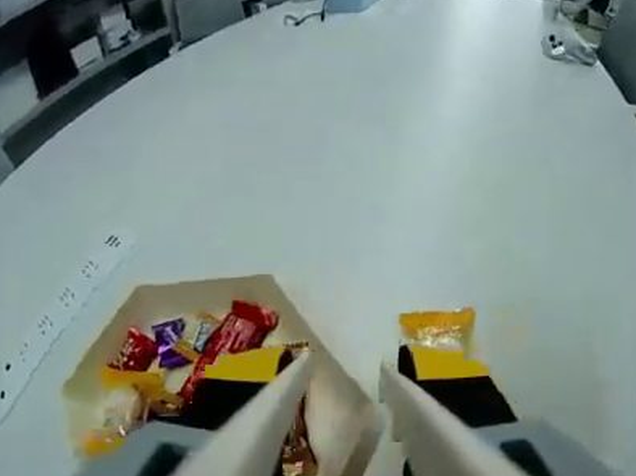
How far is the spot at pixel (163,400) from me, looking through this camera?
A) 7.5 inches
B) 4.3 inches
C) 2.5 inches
A
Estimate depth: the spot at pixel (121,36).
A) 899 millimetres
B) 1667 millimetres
B
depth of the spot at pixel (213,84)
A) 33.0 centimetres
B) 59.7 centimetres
B
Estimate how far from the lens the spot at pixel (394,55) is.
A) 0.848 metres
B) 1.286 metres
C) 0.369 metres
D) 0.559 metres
D
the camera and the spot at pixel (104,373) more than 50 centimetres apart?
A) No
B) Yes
A
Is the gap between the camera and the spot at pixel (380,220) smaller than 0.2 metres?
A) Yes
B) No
B
